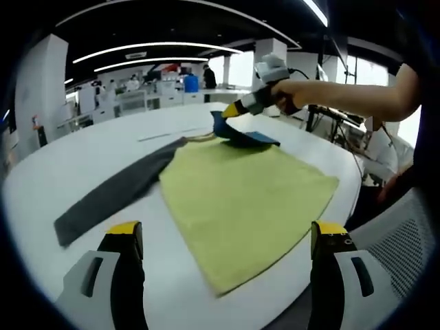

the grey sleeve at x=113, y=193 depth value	0.7 feet
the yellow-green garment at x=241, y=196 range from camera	0.8 feet
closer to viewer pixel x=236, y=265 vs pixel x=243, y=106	Pixel x=236, y=265
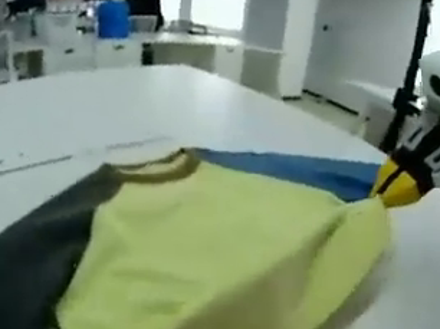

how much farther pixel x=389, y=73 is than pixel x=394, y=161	12.0 feet
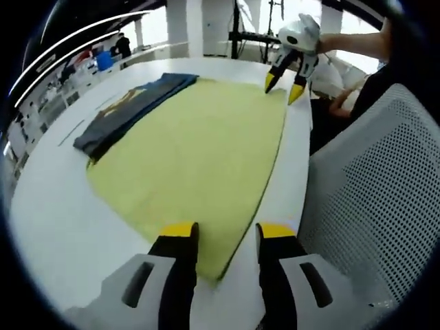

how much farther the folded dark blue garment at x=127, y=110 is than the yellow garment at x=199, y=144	0.2 feet
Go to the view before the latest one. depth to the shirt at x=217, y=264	0.8 feet
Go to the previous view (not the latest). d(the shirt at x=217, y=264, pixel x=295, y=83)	14.9 feet
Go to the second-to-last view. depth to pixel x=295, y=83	14.6 feet
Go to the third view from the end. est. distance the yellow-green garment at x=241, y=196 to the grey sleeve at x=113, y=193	0.9 feet
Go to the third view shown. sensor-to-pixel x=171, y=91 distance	1.0 feet
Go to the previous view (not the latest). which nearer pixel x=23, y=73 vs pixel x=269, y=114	Pixel x=269, y=114
